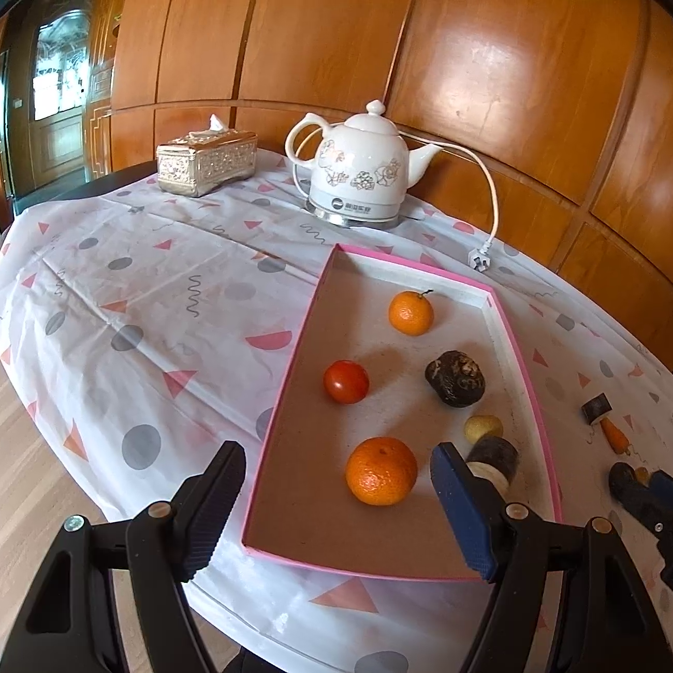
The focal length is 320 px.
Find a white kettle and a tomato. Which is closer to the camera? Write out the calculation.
White kettle: pixel (364, 169), depth ≈ 37.2 cm
Tomato: pixel (344, 379), depth ≈ 20.2 cm
Compare the depths: 20.2 < 37.2
Closer: tomato
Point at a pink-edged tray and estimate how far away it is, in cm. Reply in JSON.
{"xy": [306, 520], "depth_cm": 15.6}
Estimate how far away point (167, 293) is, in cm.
26.7
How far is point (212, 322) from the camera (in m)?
0.25
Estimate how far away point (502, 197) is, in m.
0.43
